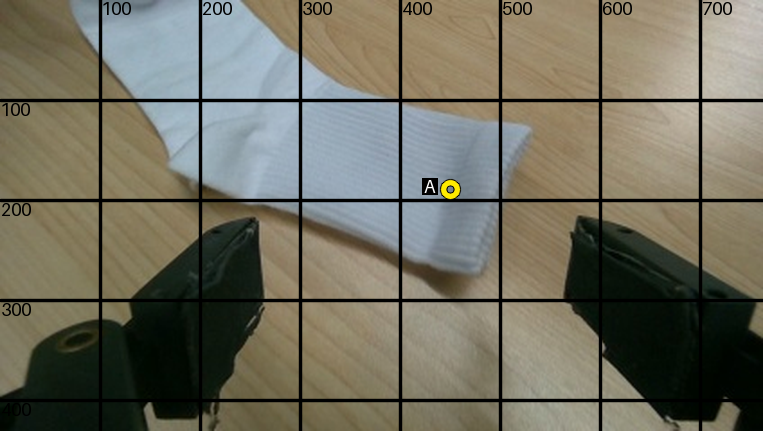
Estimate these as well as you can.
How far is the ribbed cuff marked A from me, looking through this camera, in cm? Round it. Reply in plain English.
Close to 17 cm.
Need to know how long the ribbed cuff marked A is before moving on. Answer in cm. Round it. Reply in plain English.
Maybe 10 cm.
